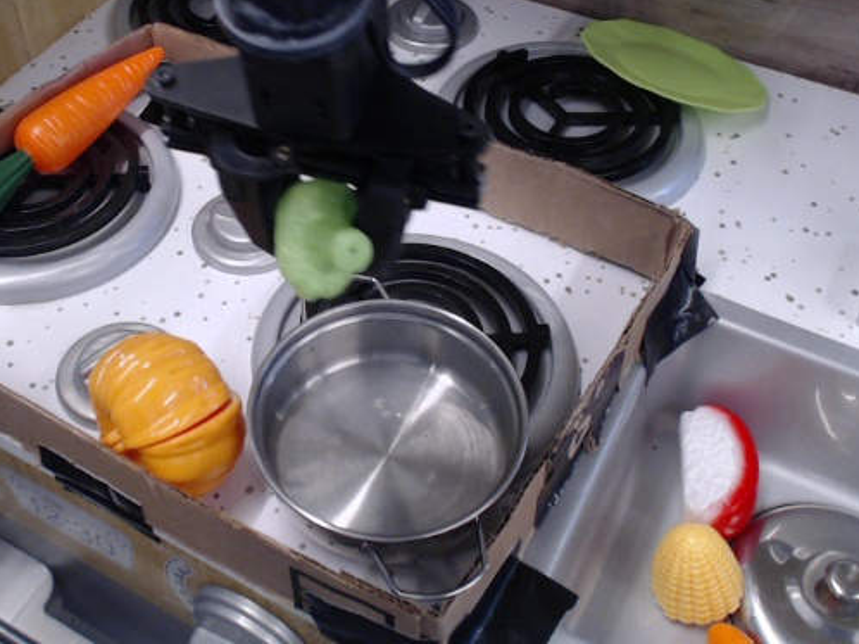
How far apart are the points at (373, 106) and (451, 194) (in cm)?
3.5
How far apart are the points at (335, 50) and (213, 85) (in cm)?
5.7
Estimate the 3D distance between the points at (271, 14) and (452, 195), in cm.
8.3
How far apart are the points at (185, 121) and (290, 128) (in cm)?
4.6
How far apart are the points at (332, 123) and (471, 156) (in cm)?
4.0
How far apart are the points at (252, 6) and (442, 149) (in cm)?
6.6
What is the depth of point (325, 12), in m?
0.256
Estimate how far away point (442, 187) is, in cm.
30.7
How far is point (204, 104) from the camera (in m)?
0.305
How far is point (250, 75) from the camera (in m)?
0.280
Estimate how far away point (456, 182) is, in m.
0.304
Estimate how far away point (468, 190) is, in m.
0.304
